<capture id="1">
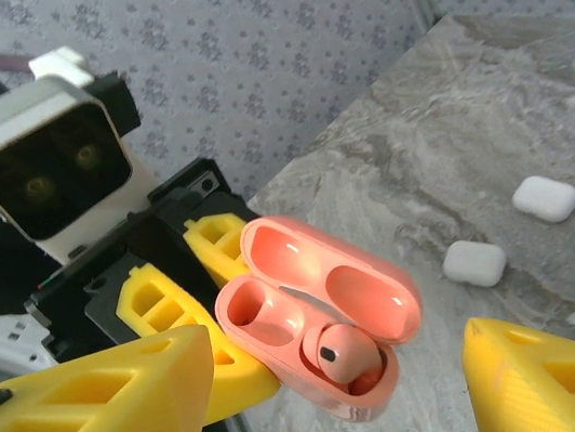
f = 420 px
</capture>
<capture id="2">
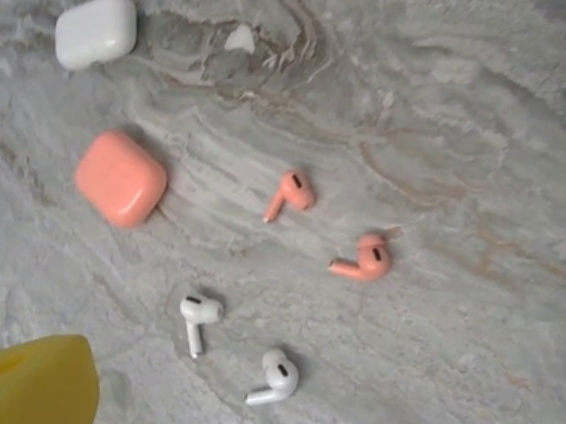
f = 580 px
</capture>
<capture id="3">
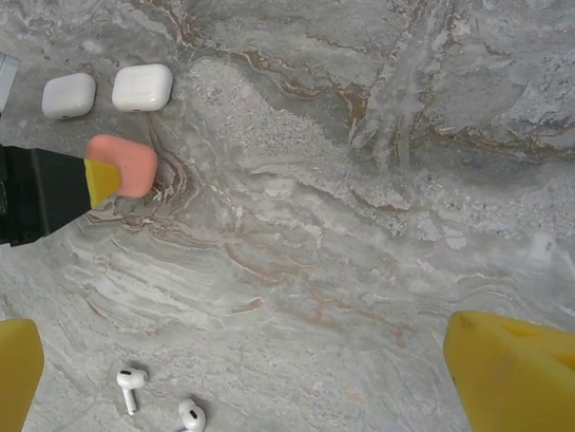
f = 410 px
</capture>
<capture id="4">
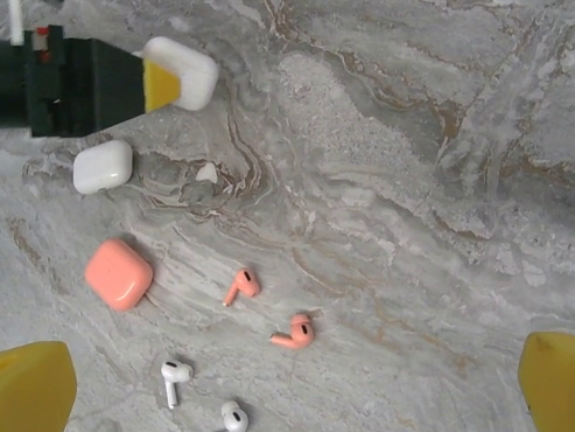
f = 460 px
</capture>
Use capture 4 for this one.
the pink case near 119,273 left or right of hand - Left.
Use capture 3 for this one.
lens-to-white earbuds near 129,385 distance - 307 mm.
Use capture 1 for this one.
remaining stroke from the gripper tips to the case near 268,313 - 35 mm.
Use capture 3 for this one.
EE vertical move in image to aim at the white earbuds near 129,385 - Down.
